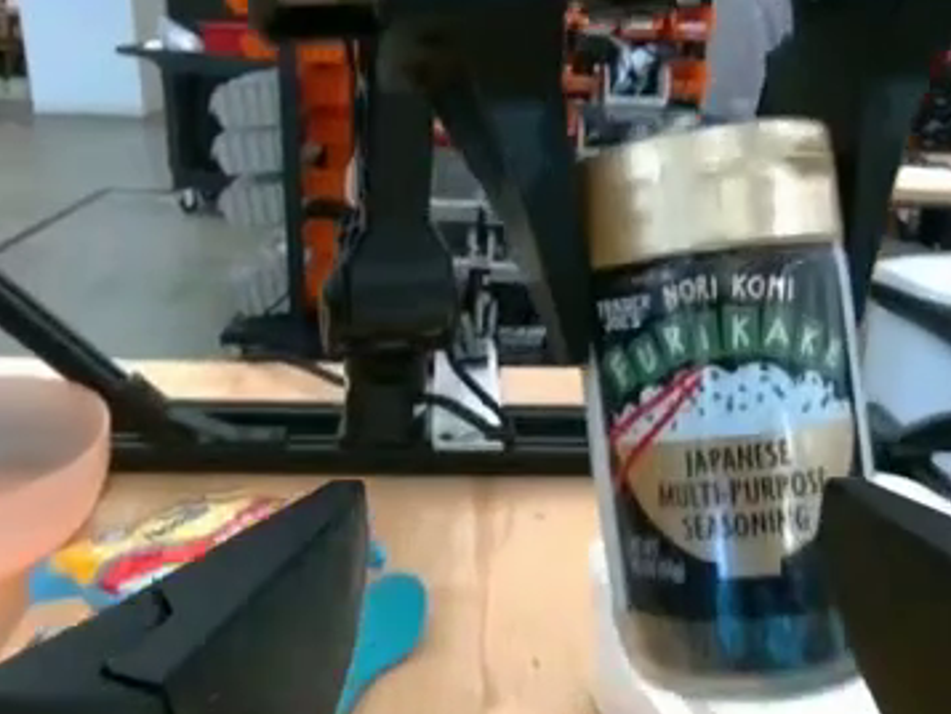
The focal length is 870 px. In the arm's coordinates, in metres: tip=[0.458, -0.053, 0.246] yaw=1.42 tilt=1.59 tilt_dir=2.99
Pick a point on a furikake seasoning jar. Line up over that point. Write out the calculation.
Furikake seasoning jar: pixel (723, 400)
Where the gripper would land: below the picture
Offset right in the picture ≈ 0.031 m
Offset up in the picture ≈ 0.057 m
Picture right, in the arm's axes = (cos(yaw), sin(yaw)) = (cos(1.42), sin(1.42)) = (0.150, 0.989)
Picture up, in the arm's axes = (-sin(yaw), cos(yaw)) = (-0.989, 0.150)
Move = offset right × picture right + offset up × picture up = 0.031 × (0.150, 0.989) + 0.057 × (-0.989, 0.150) = (-0.052, 0.039) m
Target = tip + move = (0.458, -0.053) + (-0.052, 0.039) = (0.406, -0.014) m
Distance to move = √((-0.052)² + 0.039²) = 0.065 m
Lined up already (within 0.02 m)? 0.065 ≥ 0.02, so no
